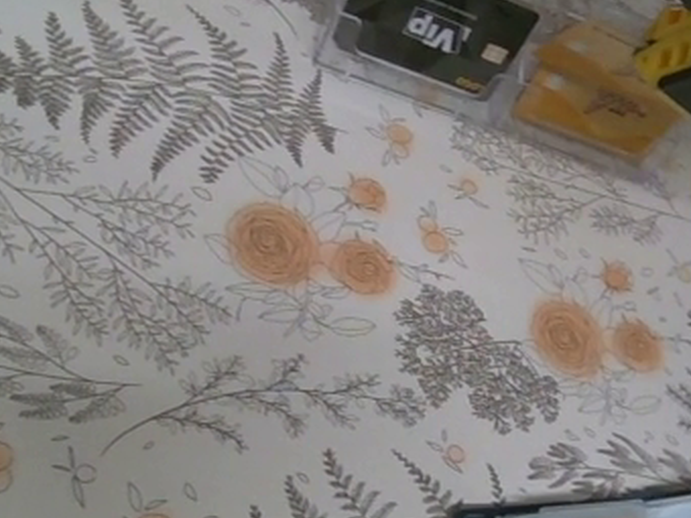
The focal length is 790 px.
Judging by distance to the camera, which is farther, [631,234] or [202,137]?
[631,234]

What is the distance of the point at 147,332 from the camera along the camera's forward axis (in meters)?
0.298

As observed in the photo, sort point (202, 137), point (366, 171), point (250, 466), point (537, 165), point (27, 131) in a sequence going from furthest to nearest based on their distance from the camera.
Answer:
point (537, 165) > point (366, 171) > point (202, 137) > point (27, 131) > point (250, 466)

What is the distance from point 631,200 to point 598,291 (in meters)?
0.072

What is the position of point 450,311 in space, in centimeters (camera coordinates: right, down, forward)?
(4.7, 2.4, 35.6)

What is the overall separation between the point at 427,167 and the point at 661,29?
0.387 feet

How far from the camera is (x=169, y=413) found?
0.285 metres

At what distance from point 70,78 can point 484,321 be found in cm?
20.9

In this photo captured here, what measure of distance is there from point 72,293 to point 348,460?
12.2 centimetres

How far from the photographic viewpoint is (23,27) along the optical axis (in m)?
0.348

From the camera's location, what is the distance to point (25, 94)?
1.086ft

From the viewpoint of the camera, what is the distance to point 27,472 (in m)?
0.257

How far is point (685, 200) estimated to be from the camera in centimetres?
45.9

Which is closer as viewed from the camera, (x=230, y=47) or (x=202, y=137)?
(x=202, y=137)

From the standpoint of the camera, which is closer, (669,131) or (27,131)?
(27,131)

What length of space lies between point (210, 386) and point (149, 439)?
0.102 ft

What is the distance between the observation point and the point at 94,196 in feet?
1.048

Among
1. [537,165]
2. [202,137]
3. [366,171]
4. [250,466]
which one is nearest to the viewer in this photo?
[250,466]

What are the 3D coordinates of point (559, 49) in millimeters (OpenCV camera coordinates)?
(109, -105, 415)

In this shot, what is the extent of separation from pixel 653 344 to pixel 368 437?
17.0cm

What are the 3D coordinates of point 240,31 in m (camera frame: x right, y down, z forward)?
(-0.050, -0.108, 0.394)

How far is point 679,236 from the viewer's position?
1.451 ft

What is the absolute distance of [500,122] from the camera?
0.432m
